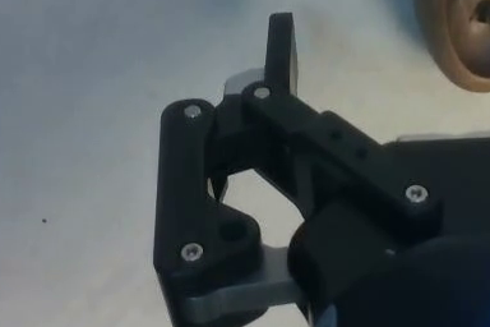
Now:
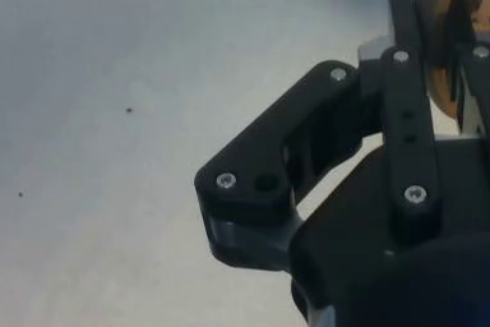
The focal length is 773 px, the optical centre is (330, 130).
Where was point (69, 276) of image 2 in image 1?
[87, 303]
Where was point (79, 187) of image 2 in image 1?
[108, 214]
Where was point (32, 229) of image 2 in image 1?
[53, 255]
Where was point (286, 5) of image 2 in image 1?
[350, 36]
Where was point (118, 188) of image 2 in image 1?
[148, 216]
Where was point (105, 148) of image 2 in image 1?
[139, 176]
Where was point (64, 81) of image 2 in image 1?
[103, 105]
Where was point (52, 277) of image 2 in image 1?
[69, 304]
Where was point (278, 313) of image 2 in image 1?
out of view
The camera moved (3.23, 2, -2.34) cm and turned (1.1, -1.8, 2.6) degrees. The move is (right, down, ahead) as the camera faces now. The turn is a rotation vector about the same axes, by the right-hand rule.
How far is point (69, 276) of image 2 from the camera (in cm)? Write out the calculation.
Match in image 1: (87, 303)
Lens distortion: small
With the camera's turn undone = (87, 303) rotated by (-1.1, 1.8, -2.6) degrees = (121, 327)
Disparity in x = 121 − 69 = 52 px
Pixels from centre = 121 − 330 = -209 px
Depth = (focal length × move right − pixels from centre × move ahead) ÷ disparity = (773 × 3.23 − (-209) × (-2.34)) ÷ 52 = (2496.79 − 489.06) ÷ 52 = 2007.73 ÷ 52 = 38.6 cm
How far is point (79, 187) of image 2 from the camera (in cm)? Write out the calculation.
Match in image 1: (108, 214)
Lens distortion: small
With the camera's turn undone = (108, 214) rotated by (-1.1, 1.8, -2.6) degrees = (138, 238)
Disparity in x = 138 − 79 = 59 px
Pixels from centre = 138 − 330 = -192 px
Depth = (focal length × move right − pixels from centre × move ahead) ÷ disparity = (773 × 3.23 − (-192) × (-2.34)) ÷ 59 = (2496.79 − 449.28) ÷ 59 = 2047.51 ÷ 59 = 34.7 cm
